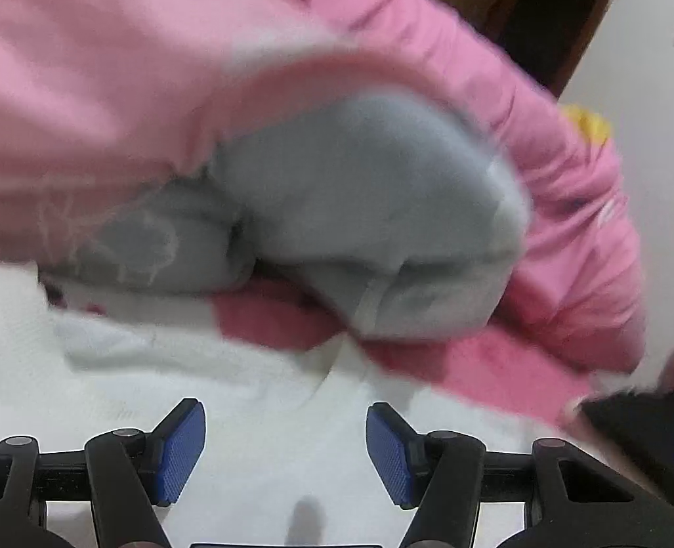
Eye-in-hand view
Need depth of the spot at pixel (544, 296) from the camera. ~47.5 centimeters
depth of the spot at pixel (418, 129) ~20.7 centimeters
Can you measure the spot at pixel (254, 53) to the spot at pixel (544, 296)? ~40.7 centimeters
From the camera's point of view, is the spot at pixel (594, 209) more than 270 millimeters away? yes
